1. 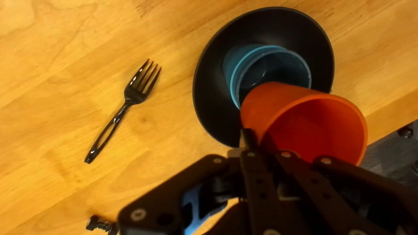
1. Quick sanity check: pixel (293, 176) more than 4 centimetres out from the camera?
Yes.
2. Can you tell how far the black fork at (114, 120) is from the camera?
32.9 centimetres.
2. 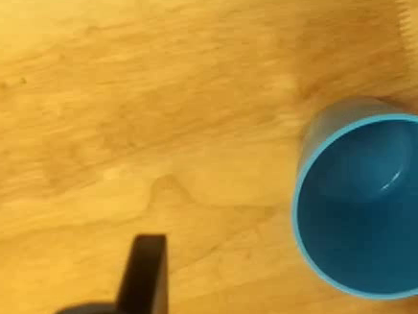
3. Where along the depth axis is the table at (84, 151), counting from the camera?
36.5 centimetres.
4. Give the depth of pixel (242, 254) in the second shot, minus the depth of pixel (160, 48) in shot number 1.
7.7 centimetres.
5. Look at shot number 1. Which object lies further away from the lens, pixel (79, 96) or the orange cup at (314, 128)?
Pixel (79, 96).
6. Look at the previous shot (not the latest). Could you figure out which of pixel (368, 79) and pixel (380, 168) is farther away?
Pixel (380, 168).
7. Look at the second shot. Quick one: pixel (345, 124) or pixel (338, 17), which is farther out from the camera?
Pixel (338, 17).
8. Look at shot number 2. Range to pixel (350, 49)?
34.3 centimetres.
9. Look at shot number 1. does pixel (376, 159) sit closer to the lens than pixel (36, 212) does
No.
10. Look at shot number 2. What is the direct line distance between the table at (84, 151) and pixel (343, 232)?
13.8 centimetres.
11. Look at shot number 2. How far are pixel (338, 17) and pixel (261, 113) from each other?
6.0 centimetres.
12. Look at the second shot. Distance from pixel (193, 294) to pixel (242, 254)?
3.7 centimetres.
